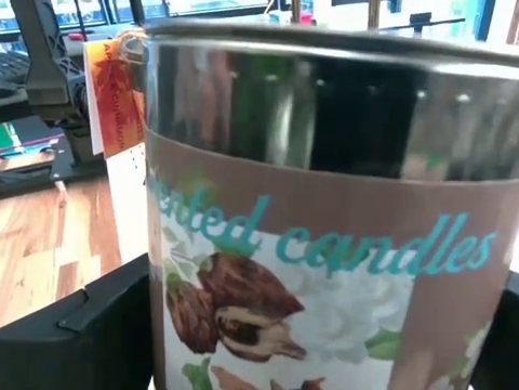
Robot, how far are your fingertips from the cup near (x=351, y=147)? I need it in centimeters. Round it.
Approximately 7 centimeters.
